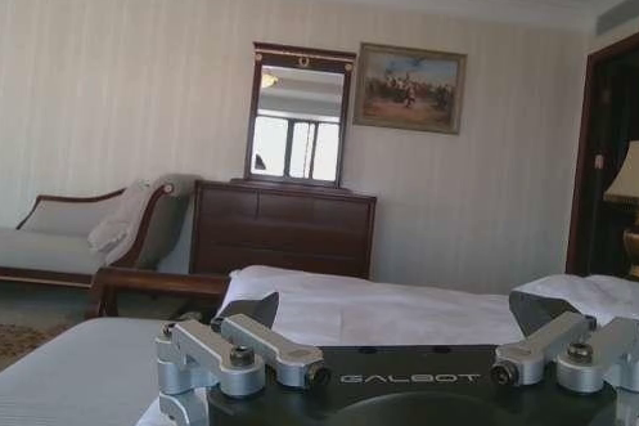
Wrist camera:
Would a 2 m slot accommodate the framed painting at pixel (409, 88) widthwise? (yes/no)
yes
